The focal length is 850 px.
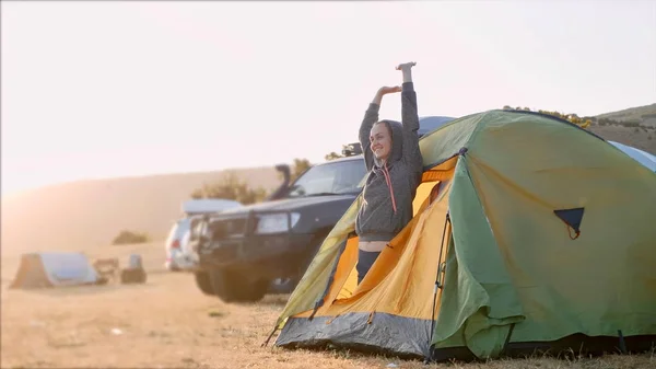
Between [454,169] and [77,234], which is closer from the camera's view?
[454,169]

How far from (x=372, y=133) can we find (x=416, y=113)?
0.40 m

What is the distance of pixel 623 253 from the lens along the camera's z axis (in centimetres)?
665

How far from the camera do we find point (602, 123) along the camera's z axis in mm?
8562

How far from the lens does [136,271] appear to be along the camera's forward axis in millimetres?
19531

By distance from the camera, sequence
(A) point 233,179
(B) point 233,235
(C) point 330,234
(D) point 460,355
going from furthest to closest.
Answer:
(A) point 233,179 → (B) point 233,235 → (C) point 330,234 → (D) point 460,355

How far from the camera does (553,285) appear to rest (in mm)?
6512

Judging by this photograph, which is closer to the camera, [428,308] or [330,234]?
[428,308]

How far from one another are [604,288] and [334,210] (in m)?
4.13

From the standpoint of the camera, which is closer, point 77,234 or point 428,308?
point 428,308

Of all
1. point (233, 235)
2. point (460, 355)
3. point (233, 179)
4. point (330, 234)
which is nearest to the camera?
point (460, 355)

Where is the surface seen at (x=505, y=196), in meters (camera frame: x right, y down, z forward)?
(1.40, 0.09, 6.69)

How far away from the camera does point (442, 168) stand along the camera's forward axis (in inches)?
279

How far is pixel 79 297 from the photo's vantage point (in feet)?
20.1

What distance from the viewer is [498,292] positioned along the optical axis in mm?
6230

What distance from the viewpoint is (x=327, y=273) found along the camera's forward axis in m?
7.55

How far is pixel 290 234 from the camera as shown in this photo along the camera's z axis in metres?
10.2

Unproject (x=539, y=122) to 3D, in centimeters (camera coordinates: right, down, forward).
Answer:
(175, -52, 702)

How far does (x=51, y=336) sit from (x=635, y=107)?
269 inches

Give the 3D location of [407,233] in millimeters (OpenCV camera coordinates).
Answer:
(659, 409, 7059)

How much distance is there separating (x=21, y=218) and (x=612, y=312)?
514 cm

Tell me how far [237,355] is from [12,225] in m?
2.12

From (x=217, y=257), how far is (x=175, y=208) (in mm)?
68968
